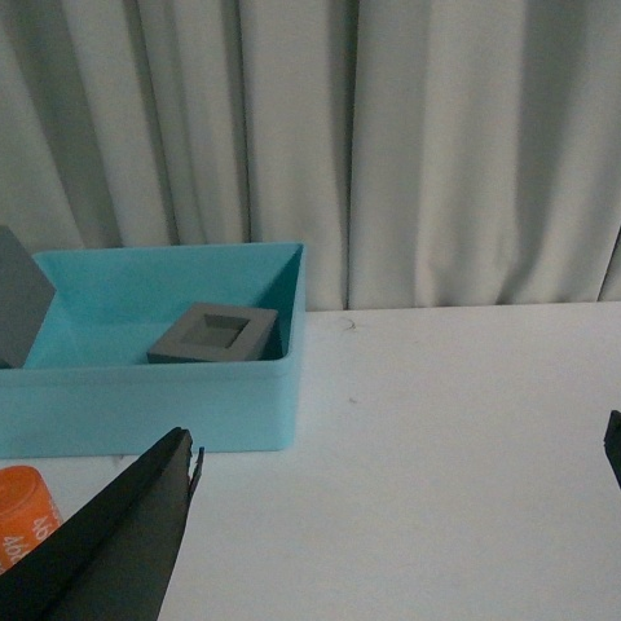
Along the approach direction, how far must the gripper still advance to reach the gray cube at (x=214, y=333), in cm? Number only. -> 33.8
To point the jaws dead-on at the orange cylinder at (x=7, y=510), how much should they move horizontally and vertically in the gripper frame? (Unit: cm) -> 20.6 to the left, 18.4 down
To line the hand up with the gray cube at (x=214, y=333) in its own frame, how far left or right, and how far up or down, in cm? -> 12.5 to the left, 18.8 down
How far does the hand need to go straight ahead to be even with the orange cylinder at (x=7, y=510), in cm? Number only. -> 13.0
